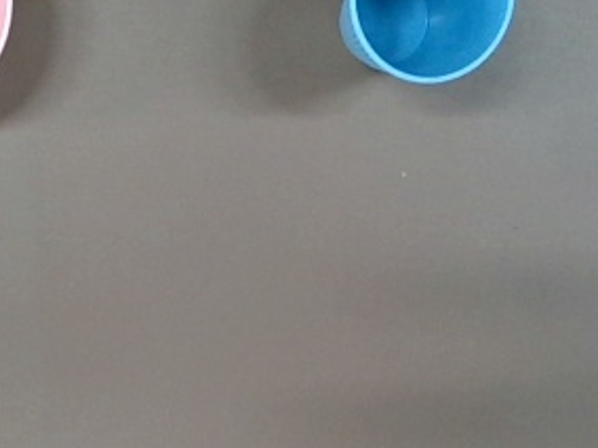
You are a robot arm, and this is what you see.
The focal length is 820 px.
[request] Is the spot at pixel 417,266 in excess of 130 cm from the lens?
A. No
B. Yes
[reply] A.
[request] Find the depth of the spot at pixel 156,129.
A. 51.8 cm
B. 111.8 cm
[reply] A.
[request] Camera-to-spot at pixel 289,247 range?
A. 76.7 cm
B. 53.9 cm
C. 109.3 cm
D. 155.6 cm
[reply] B.
[request] I'd like the distance from the camera to the spot at pixel 439,339.
A. 116.4 cm
B. 501.0 cm
C. 241.5 cm
D. 56.1 cm
[reply] D.
